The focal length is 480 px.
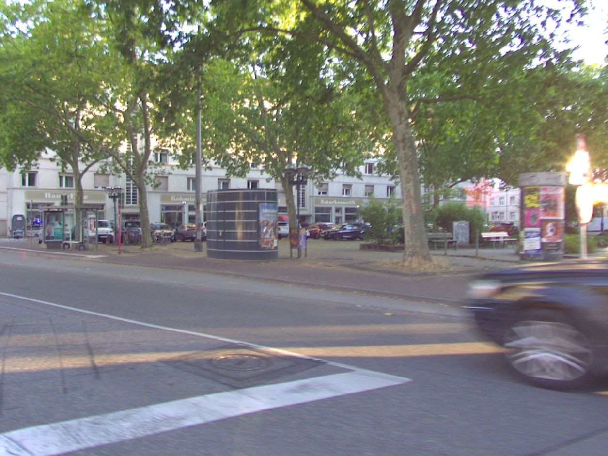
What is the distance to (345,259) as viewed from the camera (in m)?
19.9

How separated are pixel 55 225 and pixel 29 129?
753 cm

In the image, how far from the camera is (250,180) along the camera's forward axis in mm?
58568

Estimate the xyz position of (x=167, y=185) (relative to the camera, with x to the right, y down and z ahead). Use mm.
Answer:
(-15314, -4673, 52983)

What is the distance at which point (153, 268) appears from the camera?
18.5 m

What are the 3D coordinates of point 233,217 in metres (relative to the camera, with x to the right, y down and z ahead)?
(-2.69, -0.39, 18.21)

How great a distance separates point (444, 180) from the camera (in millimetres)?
40746

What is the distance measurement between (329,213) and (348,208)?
3.05m

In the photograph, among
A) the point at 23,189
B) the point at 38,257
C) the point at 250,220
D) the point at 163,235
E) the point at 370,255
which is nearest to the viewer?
the point at 250,220

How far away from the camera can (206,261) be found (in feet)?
63.4

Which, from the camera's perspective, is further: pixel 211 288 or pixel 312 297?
pixel 211 288

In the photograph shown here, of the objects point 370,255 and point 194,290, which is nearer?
point 194,290

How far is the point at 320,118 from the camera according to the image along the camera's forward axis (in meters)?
23.2

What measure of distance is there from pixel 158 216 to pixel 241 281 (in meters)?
40.4

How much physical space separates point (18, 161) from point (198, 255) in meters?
23.8

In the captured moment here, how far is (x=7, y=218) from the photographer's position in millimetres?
44304

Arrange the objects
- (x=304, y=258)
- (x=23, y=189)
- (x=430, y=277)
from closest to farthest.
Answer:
(x=430, y=277) → (x=304, y=258) → (x=23, y=189)

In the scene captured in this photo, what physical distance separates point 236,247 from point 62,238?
1557 centimetres

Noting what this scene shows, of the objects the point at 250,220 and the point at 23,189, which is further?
the point at 23,189

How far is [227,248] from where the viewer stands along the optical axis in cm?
1834

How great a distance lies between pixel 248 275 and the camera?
1522cm

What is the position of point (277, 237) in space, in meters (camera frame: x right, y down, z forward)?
(-1.05, 0.38, 18.84)

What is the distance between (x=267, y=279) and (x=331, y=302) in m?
4.10
